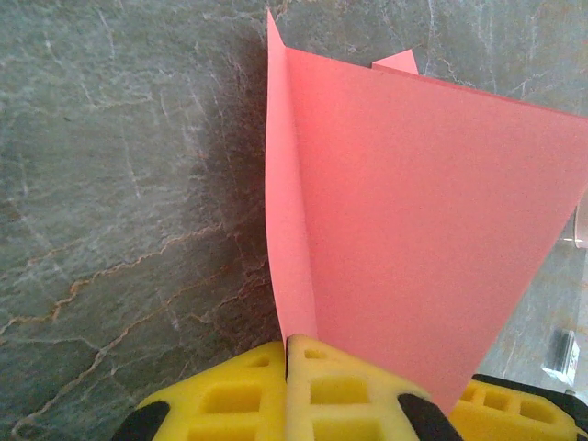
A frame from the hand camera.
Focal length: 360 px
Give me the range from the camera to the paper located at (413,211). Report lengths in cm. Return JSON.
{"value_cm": 9.9}
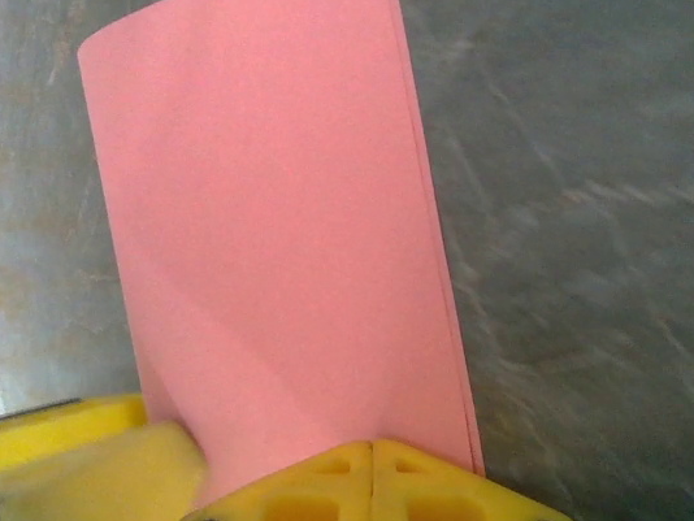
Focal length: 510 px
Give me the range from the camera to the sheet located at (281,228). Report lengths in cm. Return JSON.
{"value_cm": 9.8}
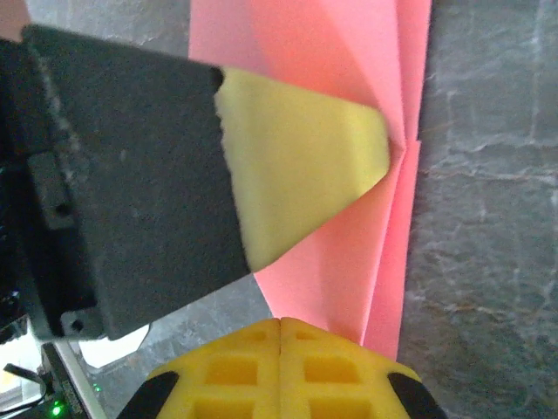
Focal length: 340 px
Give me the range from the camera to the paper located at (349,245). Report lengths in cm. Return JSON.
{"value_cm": 9.1}
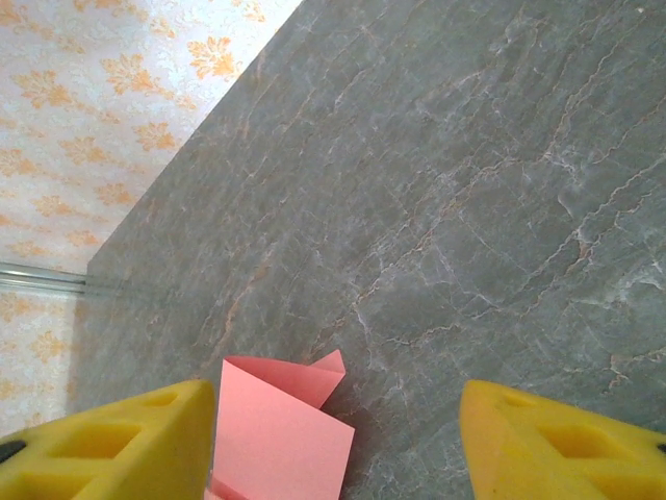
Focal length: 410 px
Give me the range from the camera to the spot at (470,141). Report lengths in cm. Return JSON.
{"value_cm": 23.9}
